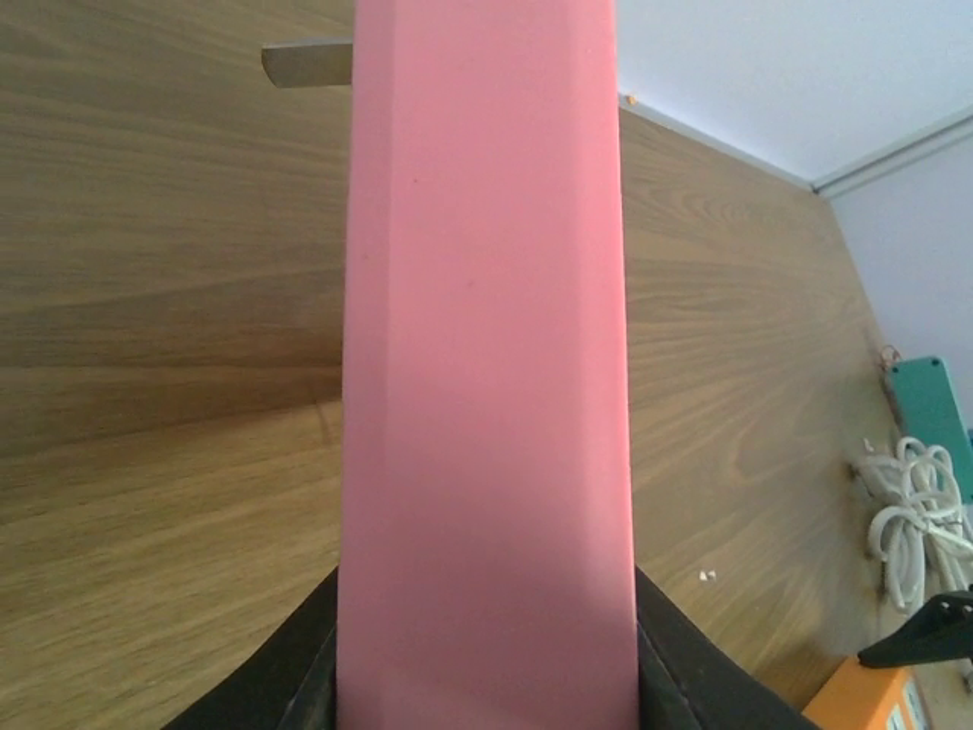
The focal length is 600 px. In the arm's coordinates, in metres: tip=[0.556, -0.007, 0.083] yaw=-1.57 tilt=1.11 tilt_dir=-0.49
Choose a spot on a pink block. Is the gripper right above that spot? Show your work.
Pink block: pixel (488, 584)
Where the gripper would land: (295, 611)
Error right in the picture ≈ -0.029 m, ignoring height (the point only appears right of the landing spot because of the viewpoint)
Error up in the picture ≈ -0.005 m, ignoring height (the point only appears above the landing spot because of the viewpoint)
Picture right, in the arm's axes = (cos(yaw), sin(yaw)) = (cos(-1.57), sin(-1.57)) = (0.001, -1.000)
Picture up, in the arm's axes = (-sin(yaw), cos(yaw)) = (1.000, 0.001)
Move = error right · picture right + error up · picture up = -0.029 · (0.001, -1.000) + (-0.005) · (1.000, 0.001) = (-0.005, 0.029) m
Target = tip + move = (0.556, -0.007) + (-0.005, 0.029) = (0.551, 0.022) m
Length of the move = √((-0.005)² + 0.029²) = 0.029 m
Lined up (within 0.02 m)? 0.029 ≥ 0.02, so no
